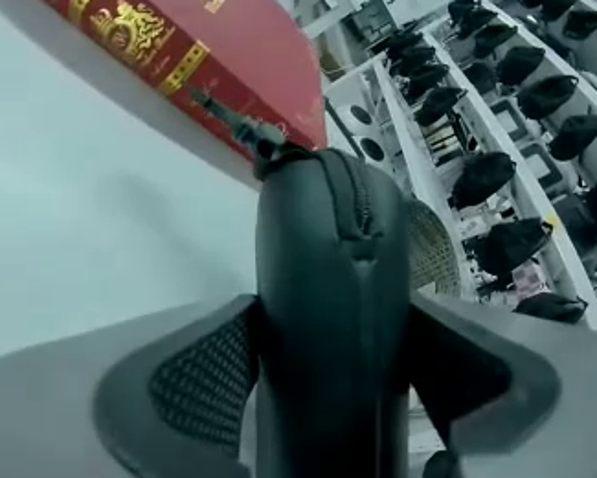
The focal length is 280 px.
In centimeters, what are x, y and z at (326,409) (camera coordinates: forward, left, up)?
(9.5, -0.8, -6.0)

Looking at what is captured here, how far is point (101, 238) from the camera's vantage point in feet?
0.321

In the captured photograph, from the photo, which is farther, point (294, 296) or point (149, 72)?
point (149, 72)

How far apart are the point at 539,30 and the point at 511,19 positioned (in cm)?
21.1

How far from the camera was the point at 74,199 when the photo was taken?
92 millimetres

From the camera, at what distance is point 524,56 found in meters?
0.791

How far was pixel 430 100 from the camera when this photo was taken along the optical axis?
1.061m

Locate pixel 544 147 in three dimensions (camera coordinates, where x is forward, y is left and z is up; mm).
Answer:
(916, -1094, 340)

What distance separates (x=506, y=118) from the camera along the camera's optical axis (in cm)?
105.8

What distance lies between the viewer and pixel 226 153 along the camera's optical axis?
0.552ft

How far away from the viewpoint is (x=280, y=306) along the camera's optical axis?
0.294 feet

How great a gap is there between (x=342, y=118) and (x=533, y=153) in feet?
3.637

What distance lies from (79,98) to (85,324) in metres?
0.093

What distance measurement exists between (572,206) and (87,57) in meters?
1.303

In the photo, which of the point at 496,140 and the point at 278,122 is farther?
the point at 496,140

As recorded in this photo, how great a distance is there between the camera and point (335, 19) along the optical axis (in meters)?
0.949

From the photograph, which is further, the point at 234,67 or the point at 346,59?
the point at 346,59
